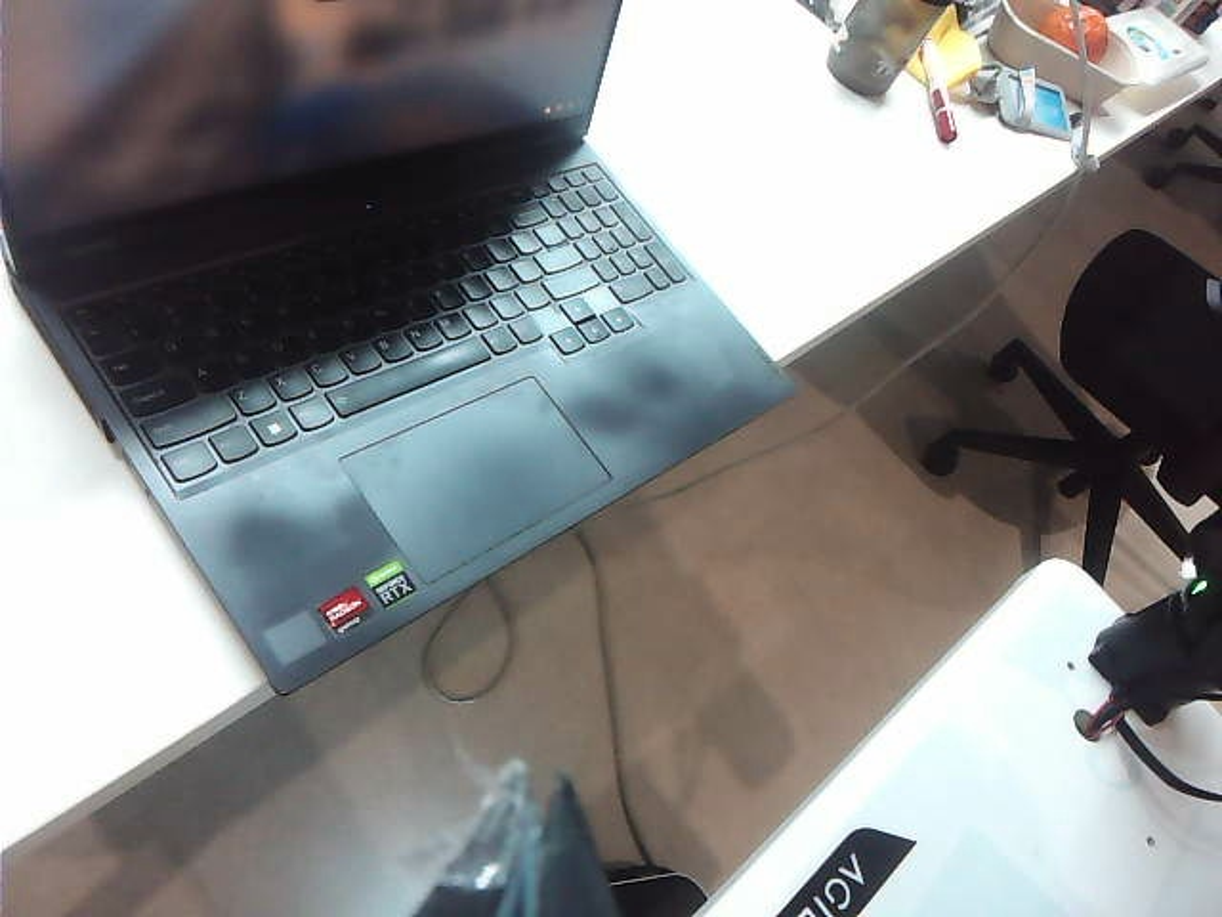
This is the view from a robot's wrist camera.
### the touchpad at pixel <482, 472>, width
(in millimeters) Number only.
75

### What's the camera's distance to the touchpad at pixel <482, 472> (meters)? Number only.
0.441

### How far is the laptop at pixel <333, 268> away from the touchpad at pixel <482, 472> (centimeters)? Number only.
14.3

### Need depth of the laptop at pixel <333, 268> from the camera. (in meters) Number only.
0.472

